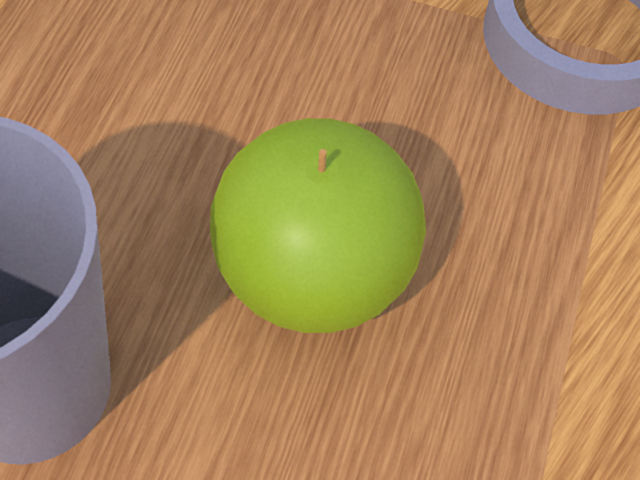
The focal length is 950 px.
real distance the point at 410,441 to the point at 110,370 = 11.7 cm
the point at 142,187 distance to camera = 40.5 cm
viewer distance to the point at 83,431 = 34.2 cm
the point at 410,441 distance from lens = 35.3 cm
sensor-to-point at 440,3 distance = 46.6 cm
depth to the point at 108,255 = 38.8 cm
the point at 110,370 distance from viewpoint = 36.1 cm
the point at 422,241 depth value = 34.5 cm
